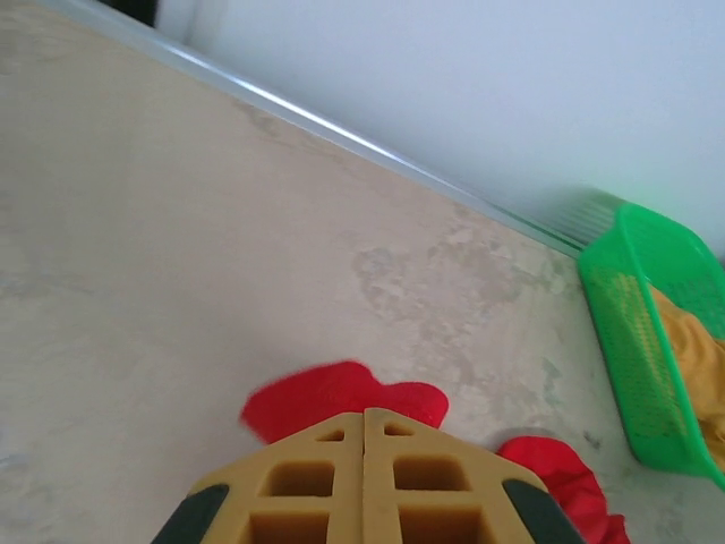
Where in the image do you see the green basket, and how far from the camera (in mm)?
(646, 340), 536 mm

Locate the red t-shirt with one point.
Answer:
(340, 394)

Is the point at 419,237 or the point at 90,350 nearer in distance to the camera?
the point at 90,350

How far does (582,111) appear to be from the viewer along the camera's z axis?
55.8 cm

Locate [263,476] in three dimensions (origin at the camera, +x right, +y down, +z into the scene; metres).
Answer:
(-0.014, 0.031, 0.067)

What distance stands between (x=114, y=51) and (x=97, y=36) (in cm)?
1.9

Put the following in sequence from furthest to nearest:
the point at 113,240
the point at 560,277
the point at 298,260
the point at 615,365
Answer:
the point at 560,277, the point at 615,365, the point at 298,260, the point at 113,240

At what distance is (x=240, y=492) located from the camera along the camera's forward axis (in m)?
0.06

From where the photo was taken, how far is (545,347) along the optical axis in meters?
0.55

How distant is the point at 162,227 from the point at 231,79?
0.665ft

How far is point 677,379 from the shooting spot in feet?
1.59

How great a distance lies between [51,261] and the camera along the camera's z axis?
31.1 cm

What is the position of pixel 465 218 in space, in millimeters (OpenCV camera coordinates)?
(139, -66, 574)

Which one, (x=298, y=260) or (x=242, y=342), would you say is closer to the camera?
(x=242, y=342)

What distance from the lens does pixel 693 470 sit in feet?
1.57

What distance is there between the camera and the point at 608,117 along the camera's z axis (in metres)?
0.56

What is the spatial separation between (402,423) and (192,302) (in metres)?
0.30

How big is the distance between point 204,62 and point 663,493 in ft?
2.44

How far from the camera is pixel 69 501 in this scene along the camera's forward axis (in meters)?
0.26
